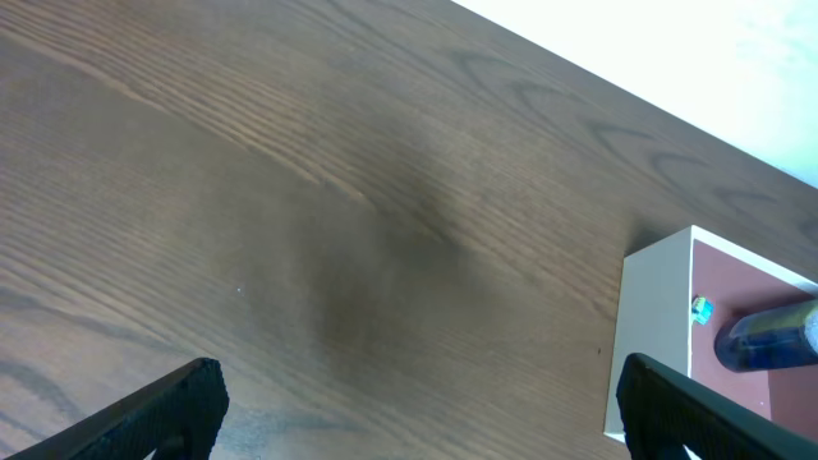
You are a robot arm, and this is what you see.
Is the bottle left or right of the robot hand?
Right
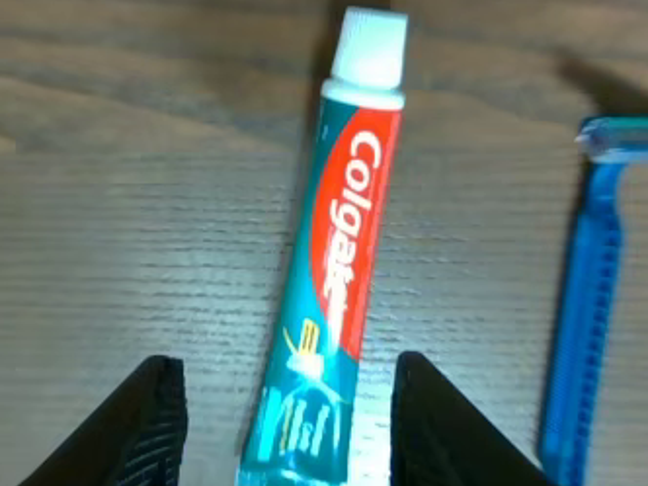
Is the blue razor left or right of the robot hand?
Right
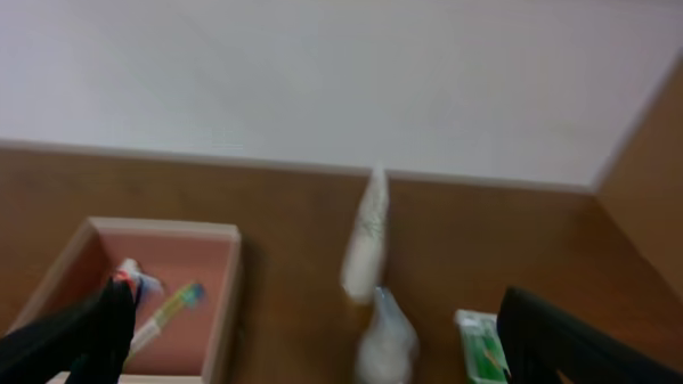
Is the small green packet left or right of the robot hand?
Right
